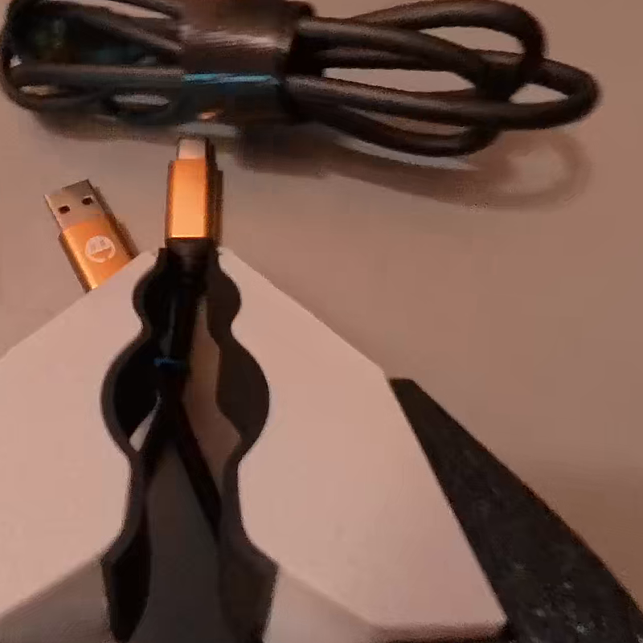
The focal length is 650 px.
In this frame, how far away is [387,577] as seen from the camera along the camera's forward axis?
0.235 feet

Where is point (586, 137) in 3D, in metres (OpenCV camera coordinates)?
(0.057, -0.042, 0.166)

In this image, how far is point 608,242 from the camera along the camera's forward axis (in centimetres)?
15.9

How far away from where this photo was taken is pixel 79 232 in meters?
0.141

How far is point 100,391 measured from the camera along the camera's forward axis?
0.088 meters

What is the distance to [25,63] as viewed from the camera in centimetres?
13.9

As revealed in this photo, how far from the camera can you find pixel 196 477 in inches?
5.46

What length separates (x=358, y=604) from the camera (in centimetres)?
6.8

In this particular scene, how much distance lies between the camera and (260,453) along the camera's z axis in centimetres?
8.3

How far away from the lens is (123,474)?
3.01 inches
